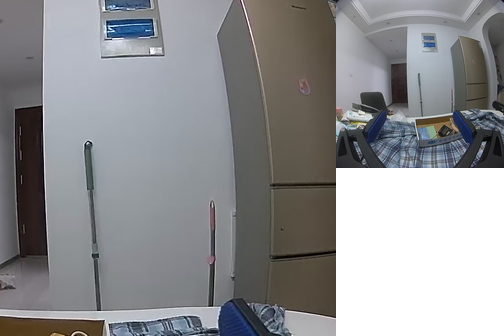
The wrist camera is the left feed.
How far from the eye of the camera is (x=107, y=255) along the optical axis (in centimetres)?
142.3

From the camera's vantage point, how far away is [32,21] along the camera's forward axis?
7.432 ft

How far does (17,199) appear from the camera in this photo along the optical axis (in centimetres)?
390.7

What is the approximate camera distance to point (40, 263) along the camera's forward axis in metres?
3.566

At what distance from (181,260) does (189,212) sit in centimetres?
23.7

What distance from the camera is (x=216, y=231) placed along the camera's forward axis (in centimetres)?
149.2

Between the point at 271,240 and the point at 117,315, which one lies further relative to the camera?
the point at 271,240

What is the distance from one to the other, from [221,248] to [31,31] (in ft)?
7.987

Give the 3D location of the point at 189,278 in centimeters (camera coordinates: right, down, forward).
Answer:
(12.5, 53.8, 145.4)

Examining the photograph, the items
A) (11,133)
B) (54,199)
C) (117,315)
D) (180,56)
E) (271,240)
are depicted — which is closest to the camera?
(117,315)

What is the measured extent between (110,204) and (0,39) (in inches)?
85.88

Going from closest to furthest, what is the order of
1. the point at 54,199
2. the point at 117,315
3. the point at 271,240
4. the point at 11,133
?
the point at 117,315
the point at 271,240
the point at 54,199
the point at 11,133

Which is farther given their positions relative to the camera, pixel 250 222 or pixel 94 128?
pixel 94 128

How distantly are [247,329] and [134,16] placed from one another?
5.604 feet

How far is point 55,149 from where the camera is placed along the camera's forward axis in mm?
1449

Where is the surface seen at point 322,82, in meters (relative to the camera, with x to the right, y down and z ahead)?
(0.625, -0.344, 1.070)

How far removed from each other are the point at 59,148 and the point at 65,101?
0.801 ft

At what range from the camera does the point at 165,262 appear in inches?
57.07

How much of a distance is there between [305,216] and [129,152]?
85.7 centimetres

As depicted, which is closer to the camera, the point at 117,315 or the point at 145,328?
the point at 145,328

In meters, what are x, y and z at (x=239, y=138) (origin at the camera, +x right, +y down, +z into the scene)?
(0.335, -0.140, 1.403)

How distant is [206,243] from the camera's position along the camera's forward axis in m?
1.479

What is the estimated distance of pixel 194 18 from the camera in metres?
1.577
